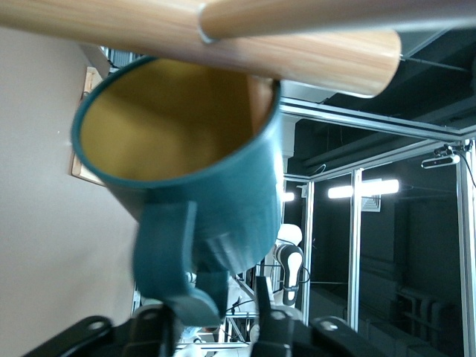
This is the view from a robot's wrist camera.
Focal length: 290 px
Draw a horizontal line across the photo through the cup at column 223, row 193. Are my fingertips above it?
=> no
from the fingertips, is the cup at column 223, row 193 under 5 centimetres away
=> no
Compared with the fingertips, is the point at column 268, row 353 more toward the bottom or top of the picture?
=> bottom
